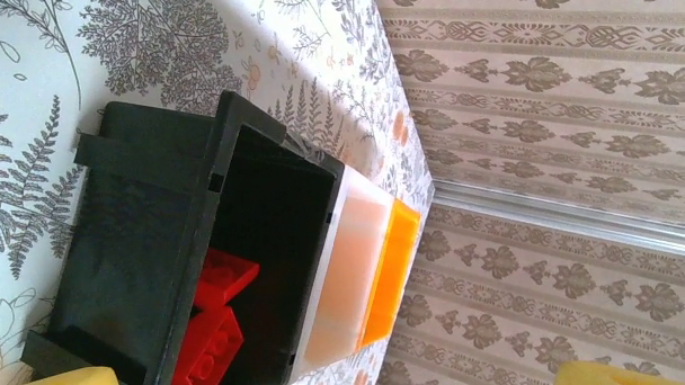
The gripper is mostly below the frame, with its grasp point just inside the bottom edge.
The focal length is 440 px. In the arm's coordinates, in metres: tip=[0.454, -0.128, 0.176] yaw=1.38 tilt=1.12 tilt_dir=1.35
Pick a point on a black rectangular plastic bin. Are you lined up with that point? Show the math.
Black rectangular plastic bin: pixel (180, 184)
Where the gripper would land if it went straight down: left of the picture
Offset right in the picture ≈ 0.054 m
Offset up in the picture ≈ 0.011 m
Picture right, in the arm's axes = (cos(yaw), sin(yaw)) = (cos(1.38), sin(1.38)) = (0.190, 0.982)
Picture up, in the arm's axes = (-sin(yaw), cos(yaw)) = (-0.982, 0.190)
Move = offset right * picture right + offset up * picture up = 0.054 * (0.190, 0.982) + 0.011 * (-0.982, 0.190) = (-0.001, 0.055) m
Target = tip + move = (0.454, -0.128) + (-0.001, 0.055) = (0.453, -0.073) m
Distance to move = sqrt((-0.001)^2 + 0.055^2) = 0.055 m
Lined up (within 0.02 m)? 0.055 >= 0.02, so no
